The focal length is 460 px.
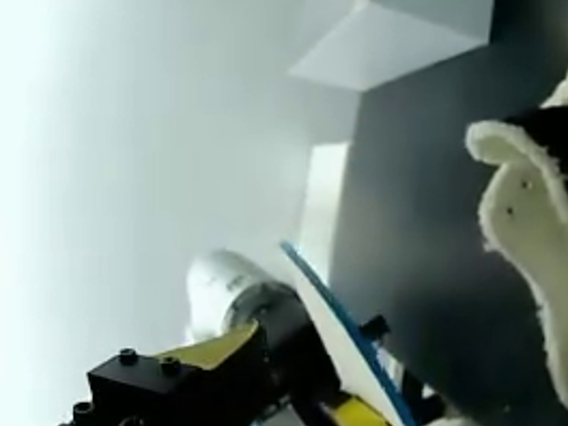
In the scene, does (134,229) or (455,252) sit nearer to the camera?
(455,252)

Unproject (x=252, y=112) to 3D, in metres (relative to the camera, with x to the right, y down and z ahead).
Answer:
(-0.117, -0.337, 1.553)

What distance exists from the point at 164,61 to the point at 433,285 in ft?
4.329

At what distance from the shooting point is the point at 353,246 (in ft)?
2.417

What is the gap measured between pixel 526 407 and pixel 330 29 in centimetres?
66.6

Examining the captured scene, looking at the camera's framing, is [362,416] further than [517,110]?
No

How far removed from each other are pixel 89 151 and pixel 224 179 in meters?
0.508

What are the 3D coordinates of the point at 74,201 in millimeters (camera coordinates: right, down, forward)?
(-766, -26, 1515)

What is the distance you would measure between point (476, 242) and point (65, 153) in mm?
1480

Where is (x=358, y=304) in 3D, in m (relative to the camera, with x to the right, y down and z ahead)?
(0.110, 0.142, 0.693)

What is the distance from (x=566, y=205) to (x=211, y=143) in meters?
1.455

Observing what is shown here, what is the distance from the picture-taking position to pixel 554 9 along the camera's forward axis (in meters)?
0.316

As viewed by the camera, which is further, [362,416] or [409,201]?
[409,201]

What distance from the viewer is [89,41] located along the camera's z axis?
4.767 ft

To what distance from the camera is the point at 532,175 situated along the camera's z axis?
0.228 metres

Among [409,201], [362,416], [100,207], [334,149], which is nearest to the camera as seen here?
[362,416]

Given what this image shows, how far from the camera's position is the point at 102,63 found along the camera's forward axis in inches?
57.86

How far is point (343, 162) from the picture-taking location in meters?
1.284

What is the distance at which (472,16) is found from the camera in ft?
1.339

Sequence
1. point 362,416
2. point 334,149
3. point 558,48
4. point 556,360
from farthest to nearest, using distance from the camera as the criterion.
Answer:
point 334,149 > point 558,48 > point 362,416 > point 556,360

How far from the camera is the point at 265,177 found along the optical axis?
1.589 metres

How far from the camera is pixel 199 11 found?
4.869 ft

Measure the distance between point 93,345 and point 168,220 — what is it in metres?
0.572
